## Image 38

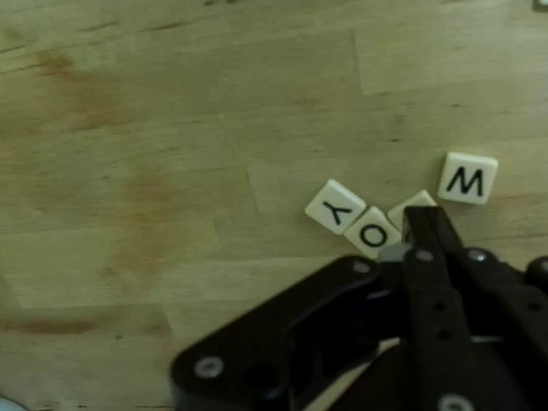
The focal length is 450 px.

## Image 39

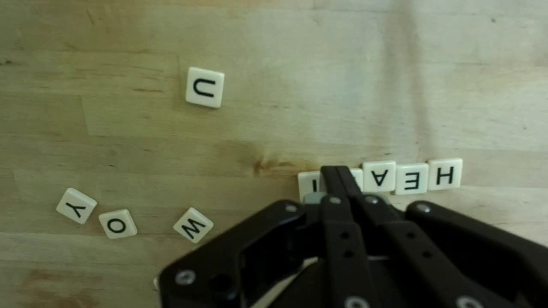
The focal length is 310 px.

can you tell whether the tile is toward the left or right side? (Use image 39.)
left
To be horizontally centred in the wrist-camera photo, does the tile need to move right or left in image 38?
left
